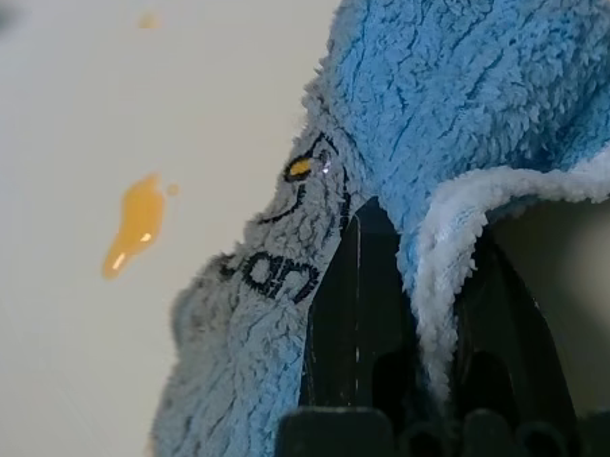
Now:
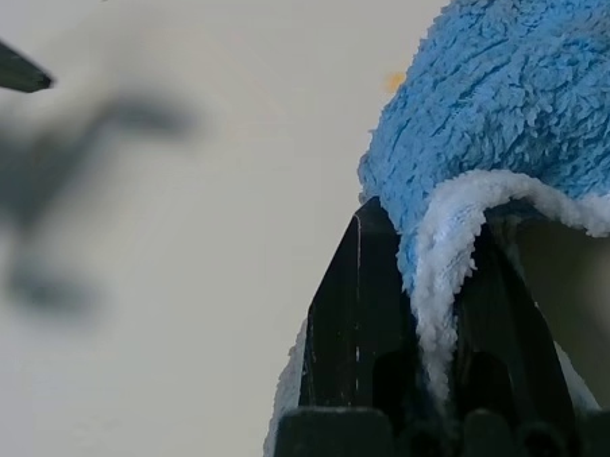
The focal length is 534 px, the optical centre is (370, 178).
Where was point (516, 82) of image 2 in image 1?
moved
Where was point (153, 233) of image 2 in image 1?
[3, 60]
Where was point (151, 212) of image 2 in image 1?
[0, 51]
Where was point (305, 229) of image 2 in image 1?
[93, 5]
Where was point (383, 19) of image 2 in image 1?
out of view
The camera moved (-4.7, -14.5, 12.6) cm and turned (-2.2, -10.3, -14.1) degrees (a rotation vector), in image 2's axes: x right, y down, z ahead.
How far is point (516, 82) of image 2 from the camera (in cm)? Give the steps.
In image 1: it moved, so can't triangulate
Depth by eye ~ 10.3 cm
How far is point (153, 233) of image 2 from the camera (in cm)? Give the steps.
In image 1: (3, 60)
Lens distortion: small
Corrected for the turn = (3, 60) rotated by (2.2, 10.3, 14.1) degrees = (163, -18)
Shift in y = -18 - 233 = -251 px
Pixels from centre = -18 - 178 = -196 px
Depth = (focal length * move down - pixels from centre * move ahead) / shift = (534 * (-14.5) - (-196) * 12.6) / (-251) = (-7743 - (-2469.6)) / (-251) = -5273.4 / (-251) = 21.0 cm
